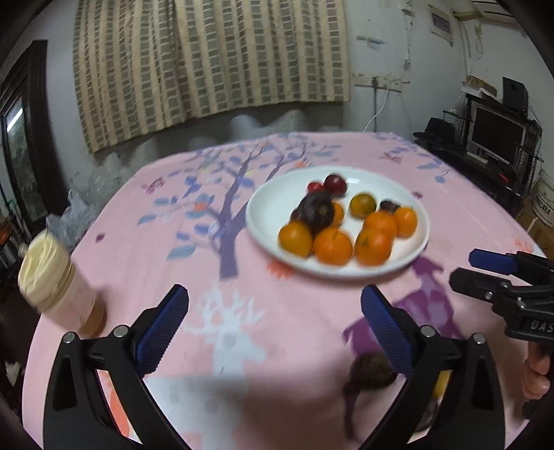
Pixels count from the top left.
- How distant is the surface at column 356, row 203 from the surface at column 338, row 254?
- Around 10.4 centimeters, point to point.
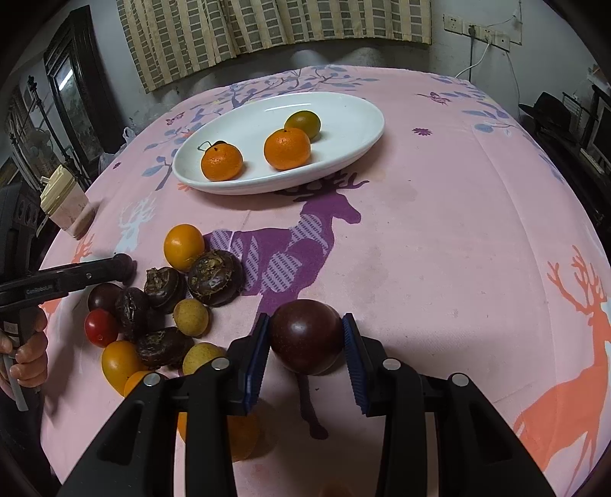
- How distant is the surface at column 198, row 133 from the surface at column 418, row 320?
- Around 34.9 centimeters, point to point.
